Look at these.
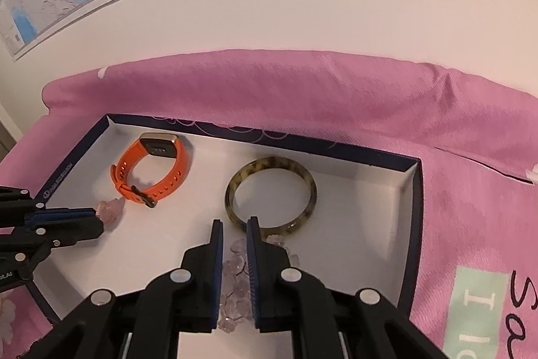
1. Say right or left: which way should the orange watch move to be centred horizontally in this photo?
Right.
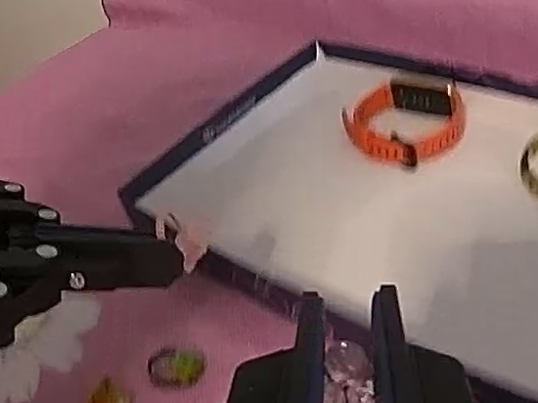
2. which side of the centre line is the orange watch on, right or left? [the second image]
Right.
